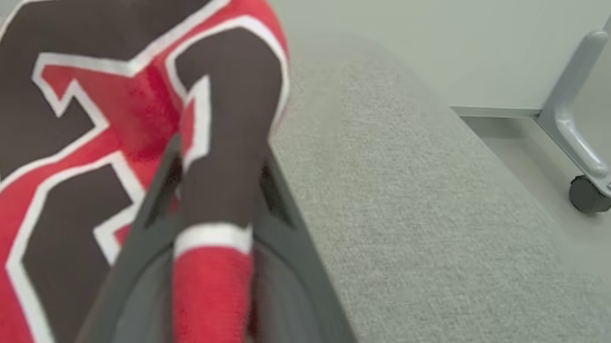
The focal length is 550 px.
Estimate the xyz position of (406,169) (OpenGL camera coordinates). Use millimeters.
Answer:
(60, 2, -354)

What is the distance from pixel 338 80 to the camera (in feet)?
1.371

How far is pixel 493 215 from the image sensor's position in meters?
0.347

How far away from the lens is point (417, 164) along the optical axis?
0.361 meters

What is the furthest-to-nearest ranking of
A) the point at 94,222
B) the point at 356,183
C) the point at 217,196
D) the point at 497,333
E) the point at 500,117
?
the point at 500,117 > the point at 356,183 > the point at 497,333 > the point at 94,222 > the point at 217,196

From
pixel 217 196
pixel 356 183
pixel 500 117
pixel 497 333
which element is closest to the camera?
pixel 217 196

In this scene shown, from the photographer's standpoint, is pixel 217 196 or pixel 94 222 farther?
pixel 94 222

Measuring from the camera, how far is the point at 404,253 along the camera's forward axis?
29.9cm

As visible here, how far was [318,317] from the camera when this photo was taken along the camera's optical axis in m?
0.068

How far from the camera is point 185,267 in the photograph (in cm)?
7.0

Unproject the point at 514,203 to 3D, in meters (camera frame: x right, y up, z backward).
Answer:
(0.123, -0.018, -0.364)

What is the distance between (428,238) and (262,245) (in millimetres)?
249

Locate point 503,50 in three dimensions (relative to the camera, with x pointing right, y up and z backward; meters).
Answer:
(0.315, 0.197, -0.942)

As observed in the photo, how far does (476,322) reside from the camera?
28.2cm

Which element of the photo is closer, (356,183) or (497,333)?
(497,333)

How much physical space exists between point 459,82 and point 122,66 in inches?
36.36

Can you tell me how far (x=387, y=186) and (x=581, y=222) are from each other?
0.794 meters

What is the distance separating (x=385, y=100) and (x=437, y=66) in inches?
21.79

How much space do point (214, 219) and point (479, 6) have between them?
2.893 ft

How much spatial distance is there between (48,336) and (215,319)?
0.142 feet

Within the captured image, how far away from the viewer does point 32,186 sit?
10.6 cm

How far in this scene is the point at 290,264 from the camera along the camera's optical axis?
72mm
